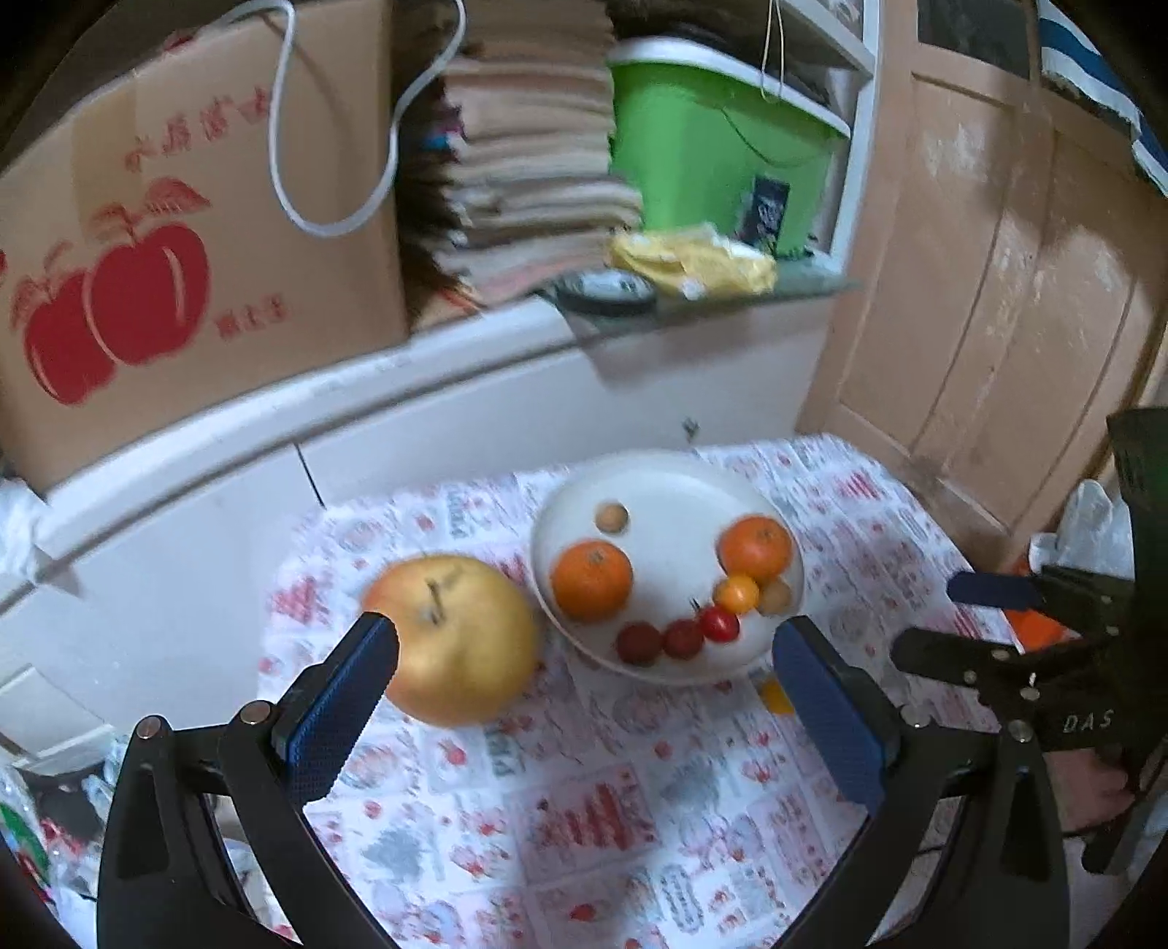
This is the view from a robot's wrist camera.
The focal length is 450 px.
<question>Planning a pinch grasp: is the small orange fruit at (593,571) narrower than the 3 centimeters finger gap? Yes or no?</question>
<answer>no</answer>
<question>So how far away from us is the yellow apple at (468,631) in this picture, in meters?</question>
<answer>0.187</answer>
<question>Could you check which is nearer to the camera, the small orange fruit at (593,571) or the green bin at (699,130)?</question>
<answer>small orange fruit</answer>
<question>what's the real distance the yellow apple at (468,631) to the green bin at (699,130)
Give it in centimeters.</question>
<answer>50.9</answer>
